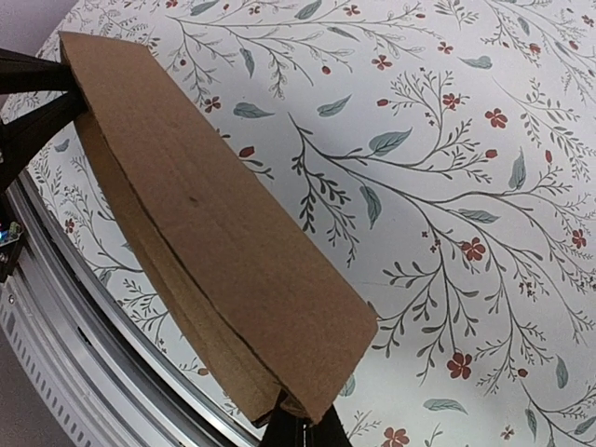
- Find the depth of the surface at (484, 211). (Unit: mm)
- The camera is 180 mm from the surface at (484, 211).
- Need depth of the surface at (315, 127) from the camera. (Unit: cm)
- Around 21.0 cm.
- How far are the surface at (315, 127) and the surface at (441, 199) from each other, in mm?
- 97 mm
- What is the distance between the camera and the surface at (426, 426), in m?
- Around 0.163 m.
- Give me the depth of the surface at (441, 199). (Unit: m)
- 0.186 m or so.
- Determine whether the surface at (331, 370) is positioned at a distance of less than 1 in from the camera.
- nope
